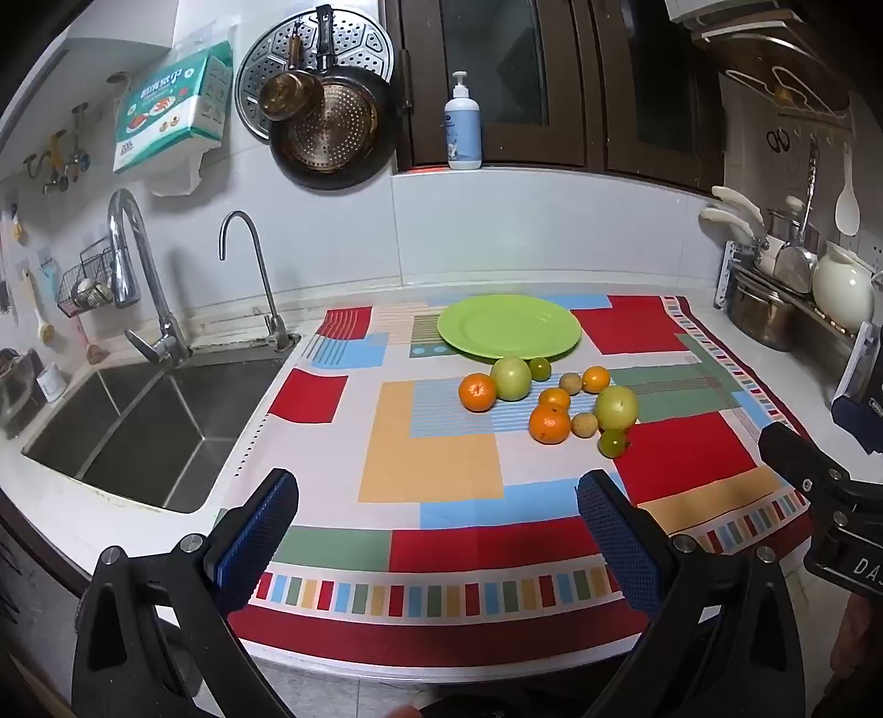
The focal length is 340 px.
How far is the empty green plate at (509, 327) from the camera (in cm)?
51.6
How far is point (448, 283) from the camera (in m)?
0.60
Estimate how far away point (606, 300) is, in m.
0.58
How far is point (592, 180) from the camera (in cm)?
48.7
